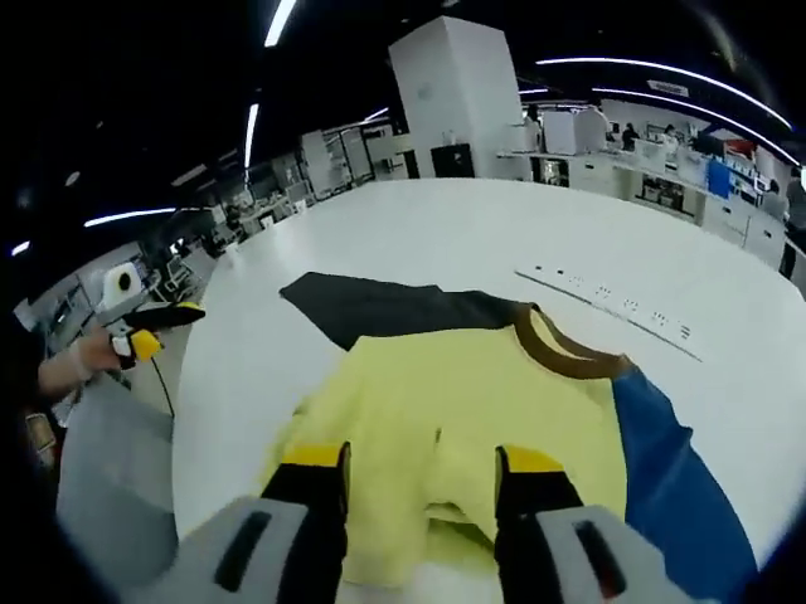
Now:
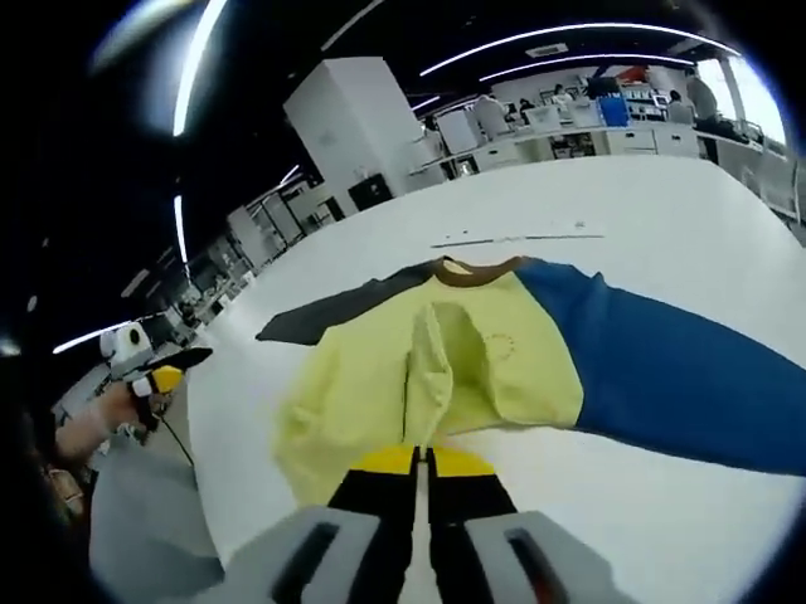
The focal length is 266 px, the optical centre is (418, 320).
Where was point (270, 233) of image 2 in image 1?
[339, 164]
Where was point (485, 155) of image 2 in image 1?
[580, 166]
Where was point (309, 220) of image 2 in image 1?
[382, 163]
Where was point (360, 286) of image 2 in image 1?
[417, 286]
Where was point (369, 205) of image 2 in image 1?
[448, 175]
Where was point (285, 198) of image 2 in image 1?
[365, 135]
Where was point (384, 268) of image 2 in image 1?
[452, 274]
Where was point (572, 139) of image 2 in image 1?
[666, 183]
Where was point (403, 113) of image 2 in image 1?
[509, 94]
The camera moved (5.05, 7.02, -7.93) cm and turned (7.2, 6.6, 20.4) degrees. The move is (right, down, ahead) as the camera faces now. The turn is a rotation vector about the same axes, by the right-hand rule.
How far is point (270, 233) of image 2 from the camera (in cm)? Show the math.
In image 1: (339, 164)
Lens distortion: too large to triangulate
Depth by eye ~ 503.5 cm
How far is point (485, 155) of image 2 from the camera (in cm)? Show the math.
In image 1: (580, 166)
Lens distortion: too large to triangulate
Depth by eye ~ 188.6 cm
